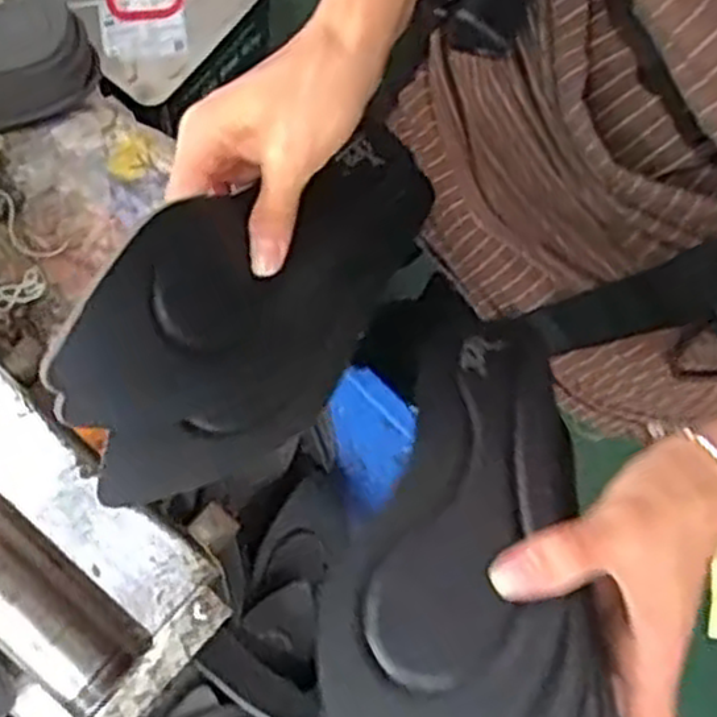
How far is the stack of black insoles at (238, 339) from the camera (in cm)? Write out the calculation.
Edge pixels: (44, 382), (433, 190)
True span ≈ 21.0 cm
Span in pixels = sqrt((433 - 44)^2 + (382 - 190)^2) = 434 px
Focal length ≈ 940 px
Depth = focal length * true span / span in pixels = 940 * 21.0 / 434 = 45.5 cm
